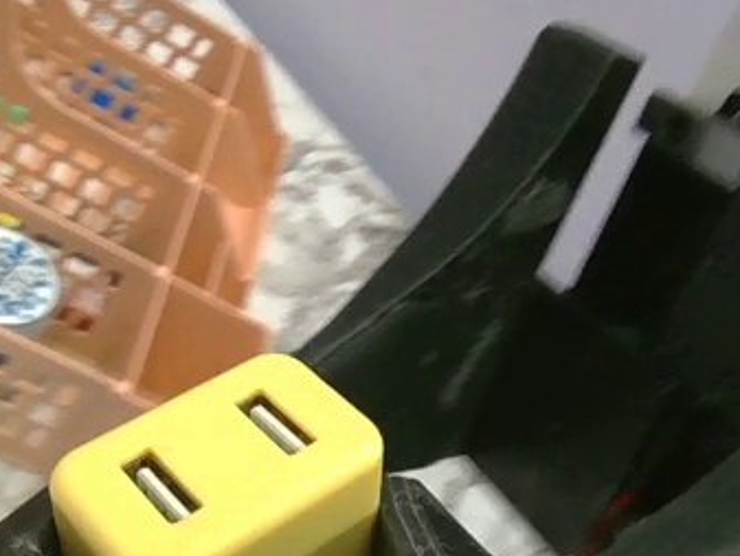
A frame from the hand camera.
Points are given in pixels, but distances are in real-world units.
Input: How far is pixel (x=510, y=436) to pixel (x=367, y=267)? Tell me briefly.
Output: 52.4 cm
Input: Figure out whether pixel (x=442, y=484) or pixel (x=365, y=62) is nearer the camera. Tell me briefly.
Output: Pixel (x=442, y=484) is closer to the camera.
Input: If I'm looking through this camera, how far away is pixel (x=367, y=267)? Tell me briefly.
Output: About 73.7 cm from the camera.
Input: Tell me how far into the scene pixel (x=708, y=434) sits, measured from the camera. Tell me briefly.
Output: It's about 18.5 cm away.
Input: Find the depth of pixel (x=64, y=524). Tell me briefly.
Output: 11.3 cm.
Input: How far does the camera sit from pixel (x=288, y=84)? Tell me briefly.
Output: Depth: 83.8 cm.
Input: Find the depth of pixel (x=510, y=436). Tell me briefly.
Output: Maybe 21.7 cm.
